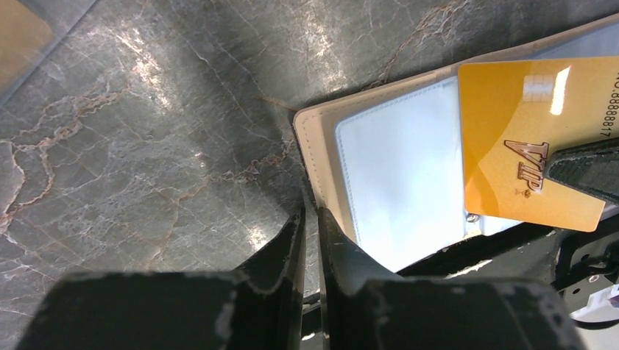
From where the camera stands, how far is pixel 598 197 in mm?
117

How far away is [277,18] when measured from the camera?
0.107 meters

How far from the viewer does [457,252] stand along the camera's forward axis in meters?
0.201

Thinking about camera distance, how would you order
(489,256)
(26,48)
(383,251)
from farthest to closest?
(489,256)
(383,251)
(26,48)

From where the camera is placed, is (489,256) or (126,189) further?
(489,256)

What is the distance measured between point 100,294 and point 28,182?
11.8 cm

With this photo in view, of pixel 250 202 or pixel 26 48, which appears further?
pixel 250 202

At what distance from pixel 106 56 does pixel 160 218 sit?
2.58 inches

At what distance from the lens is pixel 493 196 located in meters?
0.149

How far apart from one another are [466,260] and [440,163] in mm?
92

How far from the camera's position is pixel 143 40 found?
102mm

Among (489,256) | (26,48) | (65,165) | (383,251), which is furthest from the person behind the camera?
(489,256)

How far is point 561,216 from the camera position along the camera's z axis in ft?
0.445

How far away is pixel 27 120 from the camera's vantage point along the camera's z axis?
10.7 centimetres

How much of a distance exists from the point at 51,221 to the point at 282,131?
98 mm

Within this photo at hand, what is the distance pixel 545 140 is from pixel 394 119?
5.8 centimetres

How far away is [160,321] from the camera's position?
0.100 ft

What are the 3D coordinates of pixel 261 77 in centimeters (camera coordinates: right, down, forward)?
(-1.7, -3.5, 11.6)

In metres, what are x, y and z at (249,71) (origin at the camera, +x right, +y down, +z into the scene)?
(-0.021, -0.037, 0.114)

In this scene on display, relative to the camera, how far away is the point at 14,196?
119 mm

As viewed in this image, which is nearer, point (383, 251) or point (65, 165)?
point (65, 165)

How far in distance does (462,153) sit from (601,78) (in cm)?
5.5

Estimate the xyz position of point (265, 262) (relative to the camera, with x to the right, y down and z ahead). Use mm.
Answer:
(-12, 23, 84)
